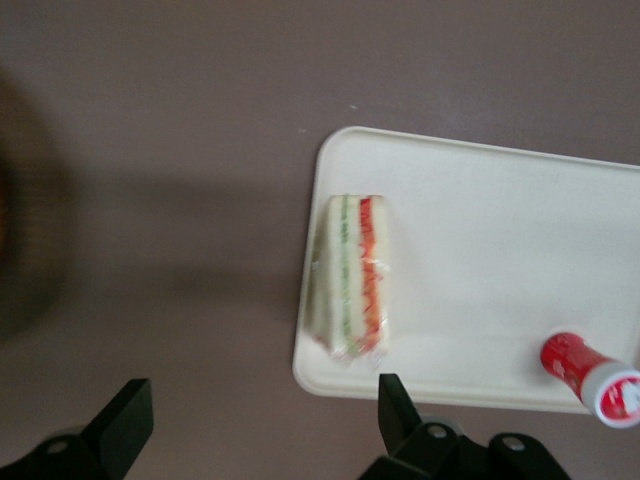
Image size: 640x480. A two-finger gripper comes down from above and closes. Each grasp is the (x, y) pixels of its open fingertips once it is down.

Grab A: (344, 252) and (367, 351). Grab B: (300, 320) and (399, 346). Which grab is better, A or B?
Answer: B

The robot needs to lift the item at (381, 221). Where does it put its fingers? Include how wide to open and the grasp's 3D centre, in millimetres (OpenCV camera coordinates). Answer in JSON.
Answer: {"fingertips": [[302, 299], [409, 307]], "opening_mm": 84, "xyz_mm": [26, 45, 302]}

